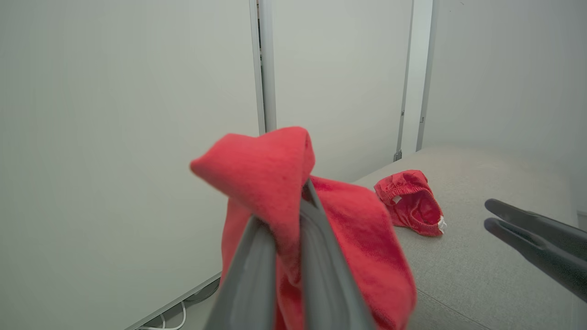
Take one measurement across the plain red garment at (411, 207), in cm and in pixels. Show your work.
Physical size ≈ 13.4 cm
Edges: (396, 173), (424, 235)
Size in the image = √((424 - 396)² + (235 - 173)²) = 68 px
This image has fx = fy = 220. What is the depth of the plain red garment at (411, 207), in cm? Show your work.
Distance = focal length × physical size / size in the image = 220 × 13.4 / 68 = 43.4 cm
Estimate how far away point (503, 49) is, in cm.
94.7
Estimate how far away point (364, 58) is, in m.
1.06
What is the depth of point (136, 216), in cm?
54.6
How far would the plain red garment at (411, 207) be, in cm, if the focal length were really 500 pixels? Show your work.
Distance = focal length × physical size / size in the image = 500 × 13.4 / 68 = 98.5 cm
